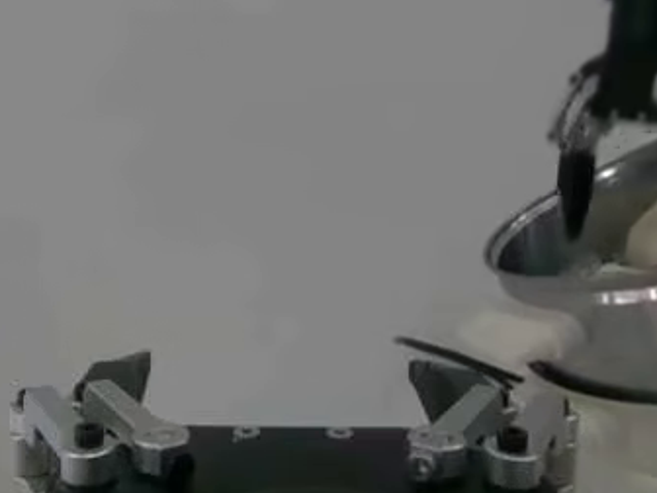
The distance between the lens and point (x=315, y=196) is 25.2 inches.
The distance between the lens and point (x=493, y=34) is 25.6 inches.
The z-distance from the camera to point (x=18, y=306) is 23.9 inches.
The vector from point (x=208, y=261) to point (x=390, y=286) has a length of 7.3 inches.
Measured from the camera, point (x=208, y=261) is 24.9 inches away.
Relative to the camera, point (x=530, y=345) sits at a depth of 15.2 inches.
The scene depth at point (x=390, y=286) is 26.2 inches.
